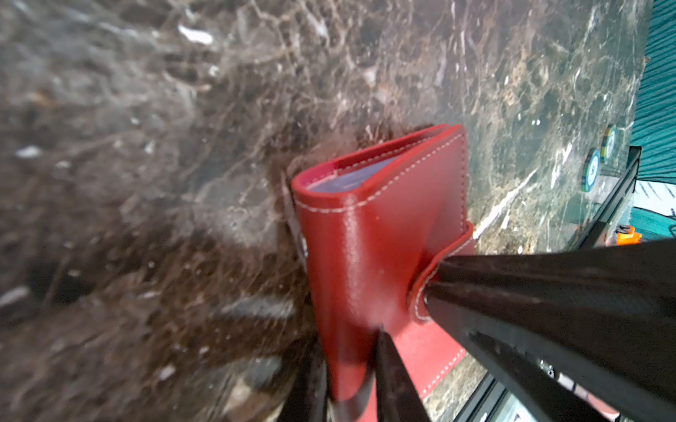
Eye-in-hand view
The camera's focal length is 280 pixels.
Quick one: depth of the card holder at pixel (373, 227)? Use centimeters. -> Roughly 7.3 centimeters from the viewpoint.
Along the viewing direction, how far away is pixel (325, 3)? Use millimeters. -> 73 millimeters from the camera.
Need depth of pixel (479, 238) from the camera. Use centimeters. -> That's 15.6 centimeters.
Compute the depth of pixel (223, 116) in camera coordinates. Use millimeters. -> Close to 65 millimeters.
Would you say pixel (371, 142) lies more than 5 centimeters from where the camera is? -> yes
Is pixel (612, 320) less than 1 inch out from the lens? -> no
